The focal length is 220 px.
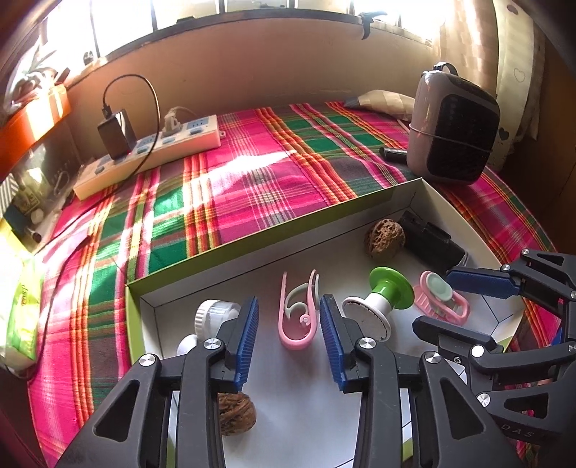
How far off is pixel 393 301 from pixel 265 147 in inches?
9.05

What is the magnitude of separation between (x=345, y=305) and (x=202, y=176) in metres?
0.20

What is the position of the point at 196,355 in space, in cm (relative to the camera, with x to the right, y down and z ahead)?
(-3.4, 4.1, 7.0)

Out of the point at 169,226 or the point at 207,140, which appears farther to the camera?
the point at 207,140

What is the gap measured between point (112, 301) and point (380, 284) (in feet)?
0.66

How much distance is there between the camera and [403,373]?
6.1 cm

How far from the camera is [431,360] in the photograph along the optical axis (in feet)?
0.20

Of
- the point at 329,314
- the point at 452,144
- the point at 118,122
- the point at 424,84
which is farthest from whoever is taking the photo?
the point at 118,122

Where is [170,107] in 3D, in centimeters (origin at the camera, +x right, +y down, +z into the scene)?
(-24.0, -28.1, 34.3)

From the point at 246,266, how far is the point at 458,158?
0.24m

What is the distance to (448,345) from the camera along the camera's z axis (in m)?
0.09

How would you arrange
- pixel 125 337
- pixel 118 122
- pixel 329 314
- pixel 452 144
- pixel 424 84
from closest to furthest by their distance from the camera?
pixel 329 314
pixel 125 337
pixel 424 84
pixel 452 144
pixel 118 122

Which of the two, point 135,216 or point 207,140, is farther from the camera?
point 207,140

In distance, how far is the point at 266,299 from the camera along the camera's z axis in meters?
0.14

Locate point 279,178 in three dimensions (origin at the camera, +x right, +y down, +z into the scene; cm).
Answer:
(-0.8, -6.5, 21.2)

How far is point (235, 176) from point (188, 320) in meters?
0.15

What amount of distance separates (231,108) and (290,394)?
481 millimetres

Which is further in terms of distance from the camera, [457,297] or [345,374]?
[457,297]

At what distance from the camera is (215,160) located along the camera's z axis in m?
0.24

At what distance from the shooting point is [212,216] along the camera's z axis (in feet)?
0.61

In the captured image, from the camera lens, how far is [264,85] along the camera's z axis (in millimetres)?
371

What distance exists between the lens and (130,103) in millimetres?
299

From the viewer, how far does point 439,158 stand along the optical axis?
18.2 cm
